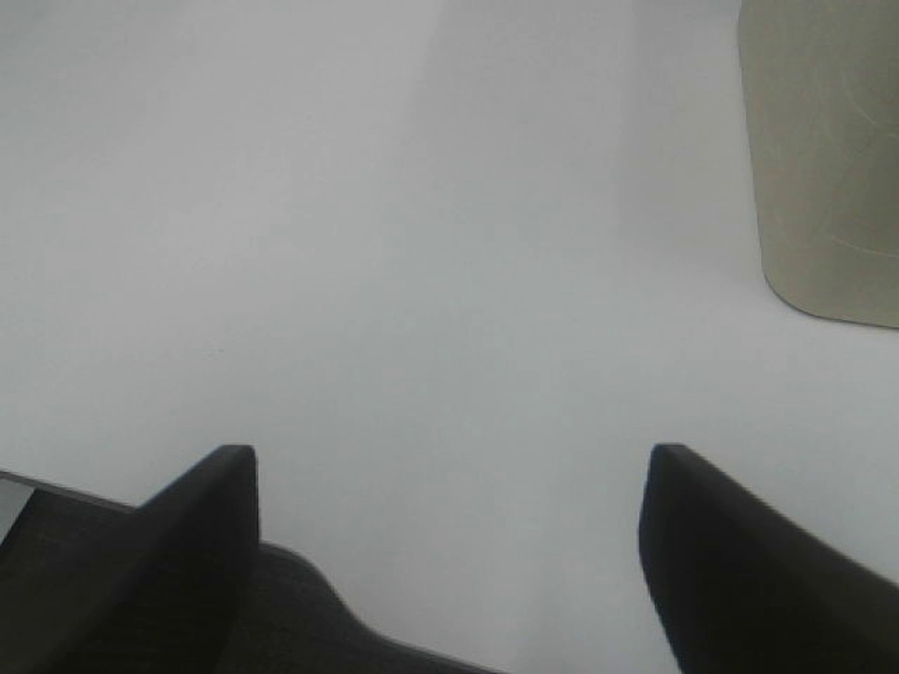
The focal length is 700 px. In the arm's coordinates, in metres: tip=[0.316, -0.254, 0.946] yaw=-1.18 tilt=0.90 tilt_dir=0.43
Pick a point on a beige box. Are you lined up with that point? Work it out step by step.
Beige box: pixel (829, 156)
Going straight down, the gripper lands at: (458, 635)
Offset right in the image ≈ 0.183 m
Offset up in the image ≈ 0.206 m
Image right, in the arm's axes = (cos(yaw), sin(yaw)) = (cos(-1.18), sin(-1.18)) = (0.381, -0.925)
Image up, in the arm's axes = (-sin(yaw), cos(yaw)) = (0.925, 0.381)
Move = offset right × image right + offset up × image up = 0.183 × (0.381, -0.925) + 0.206 × (0.925, 0.381) = (0.260, -0.091) m
New position = tip + move = (0.316, -0.254) + (0.260, -0.091) = (0.576, -0.345) m
Length of the move = √(0.260² + (-0.091)²) = 0.275 m
Lined up (within 0.02 m)? 0.275 ≥ 0.02, so no
